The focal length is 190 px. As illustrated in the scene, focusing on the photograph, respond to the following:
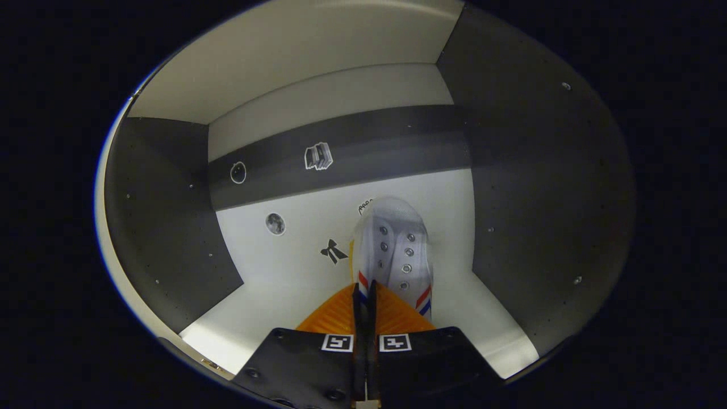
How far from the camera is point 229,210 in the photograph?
0.27 m

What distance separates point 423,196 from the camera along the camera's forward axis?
24.0 centimetres

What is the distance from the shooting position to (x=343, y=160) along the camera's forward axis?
9.42 inches

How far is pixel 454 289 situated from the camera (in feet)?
0.76

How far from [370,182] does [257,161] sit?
189 millimetres

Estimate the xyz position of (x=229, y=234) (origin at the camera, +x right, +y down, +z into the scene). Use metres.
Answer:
(-0.267, 0.059, 0.281)

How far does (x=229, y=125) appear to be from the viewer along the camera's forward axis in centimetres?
24.2

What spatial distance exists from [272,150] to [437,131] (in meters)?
0.25

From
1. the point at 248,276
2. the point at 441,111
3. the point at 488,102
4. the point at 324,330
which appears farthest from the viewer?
the point at 248,276

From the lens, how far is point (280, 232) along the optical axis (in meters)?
0.27

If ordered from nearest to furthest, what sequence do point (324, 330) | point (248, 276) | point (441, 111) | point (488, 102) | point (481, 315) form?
point (324, 330)
point (488, 102)
point (481, 315)
point (441, 111)
point (248, 276)

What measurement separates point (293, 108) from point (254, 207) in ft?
0.64

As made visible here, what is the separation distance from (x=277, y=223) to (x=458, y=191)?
0.28m

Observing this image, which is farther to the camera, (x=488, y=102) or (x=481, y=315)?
(x=481, y=315)

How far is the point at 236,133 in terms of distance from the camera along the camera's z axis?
0.798ft

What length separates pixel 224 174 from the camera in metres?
0.26

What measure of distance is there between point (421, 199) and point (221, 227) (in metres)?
0.38

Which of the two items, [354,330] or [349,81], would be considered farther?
[349,81]

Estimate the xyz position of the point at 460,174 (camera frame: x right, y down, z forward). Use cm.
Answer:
(14.0, -5.7, 23.1)

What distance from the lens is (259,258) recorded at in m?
0.28

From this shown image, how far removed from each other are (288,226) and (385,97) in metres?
0.27

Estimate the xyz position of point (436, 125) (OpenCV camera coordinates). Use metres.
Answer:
(0.104, -0.135, 0.220)
